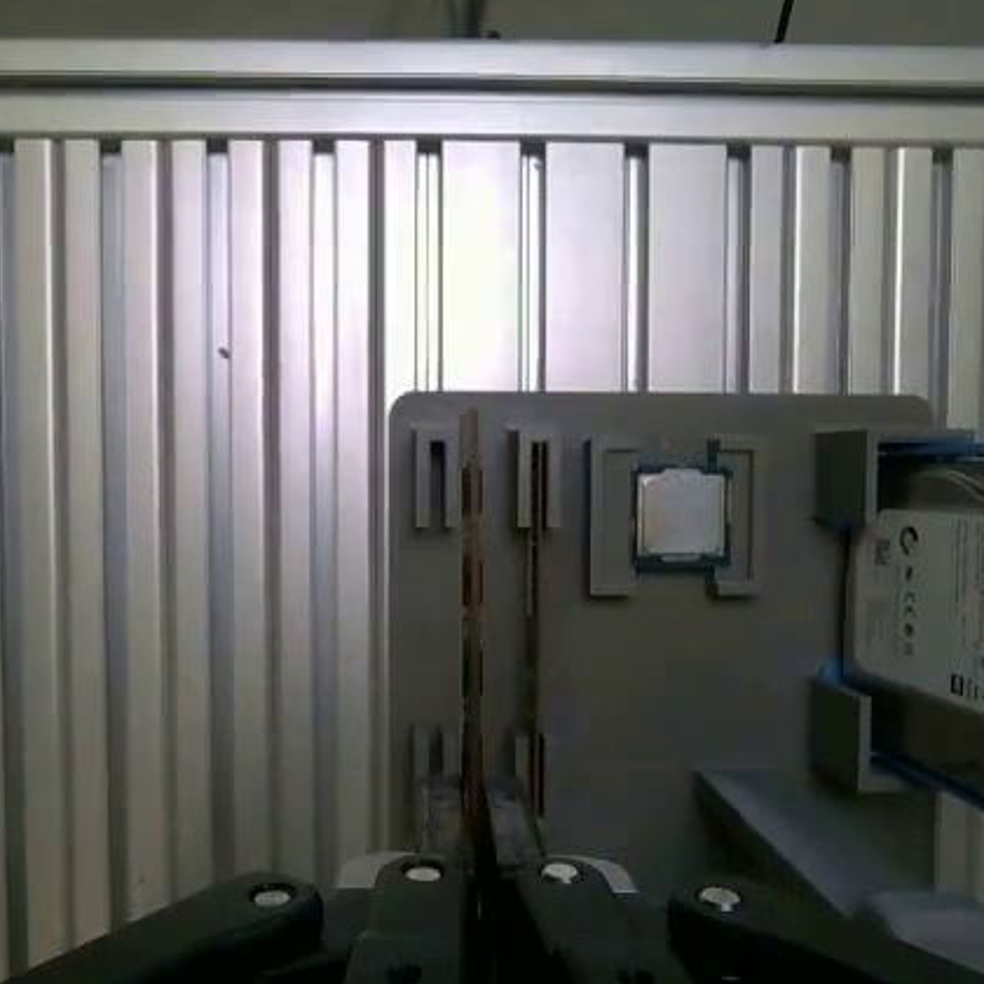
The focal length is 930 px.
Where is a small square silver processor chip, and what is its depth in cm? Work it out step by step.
Position in the image: (680, 502)
Endpoints: (681, 469), (681, 561)
Apparent size = 561 - 469 = 92 px
Physical size ≈ 3.3 cm
Depth = focal length * physical size / apparent size = 930 * 3.3 / 92 = 33.4 cm
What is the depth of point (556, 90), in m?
0.349
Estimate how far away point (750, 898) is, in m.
0.112
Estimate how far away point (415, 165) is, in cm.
34.6
